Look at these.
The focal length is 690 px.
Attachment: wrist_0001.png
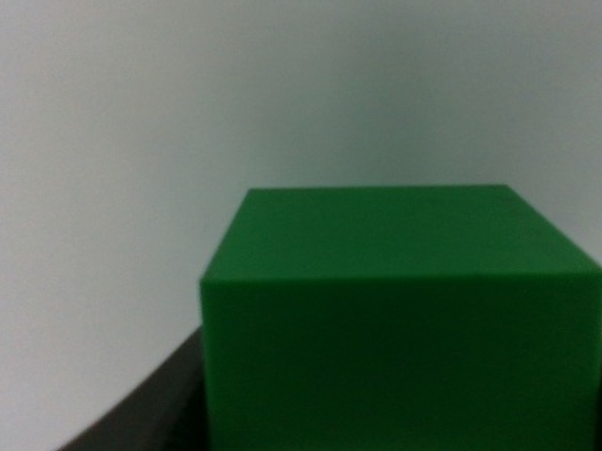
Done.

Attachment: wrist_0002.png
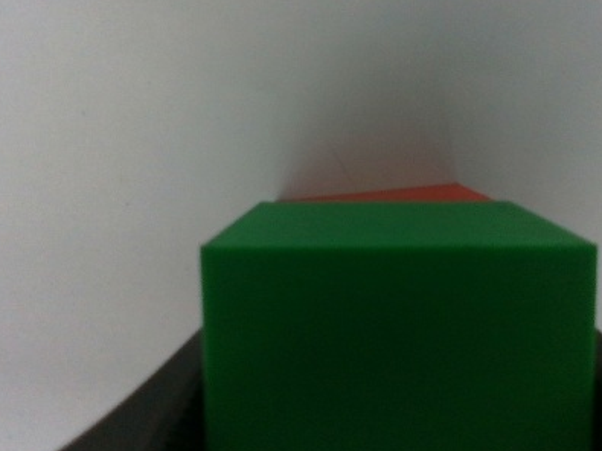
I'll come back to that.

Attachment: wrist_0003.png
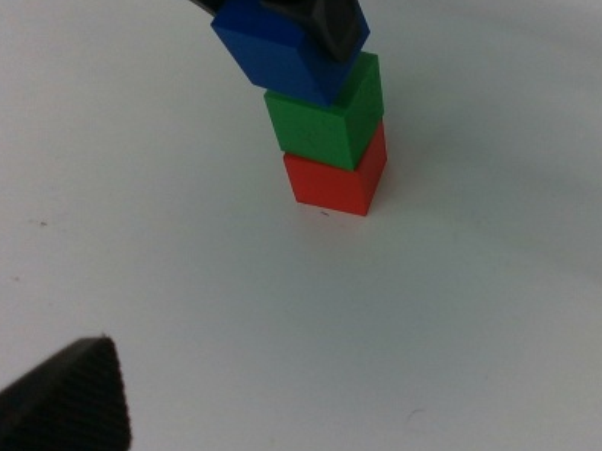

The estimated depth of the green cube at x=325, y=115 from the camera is 15.0 in.
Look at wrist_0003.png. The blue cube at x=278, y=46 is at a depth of 12.3 in.
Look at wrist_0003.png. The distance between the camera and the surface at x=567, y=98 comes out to 19.1 in.
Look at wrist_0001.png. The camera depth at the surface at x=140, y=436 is 3.9 in.
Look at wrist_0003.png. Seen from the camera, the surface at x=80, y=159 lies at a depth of 20.0 in.
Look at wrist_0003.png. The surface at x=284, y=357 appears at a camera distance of 16.2 in.
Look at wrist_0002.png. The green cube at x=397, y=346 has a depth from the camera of 3.7 in.
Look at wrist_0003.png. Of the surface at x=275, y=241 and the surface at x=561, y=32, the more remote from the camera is the surface at x=561, y=32.
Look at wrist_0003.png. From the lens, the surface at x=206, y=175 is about 19.1 in away.
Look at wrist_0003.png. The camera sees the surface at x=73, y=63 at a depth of 21.9 in.
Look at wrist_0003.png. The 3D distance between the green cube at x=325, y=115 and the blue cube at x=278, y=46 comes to 2.9 in.
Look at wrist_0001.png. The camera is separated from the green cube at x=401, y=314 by 4.0 in.
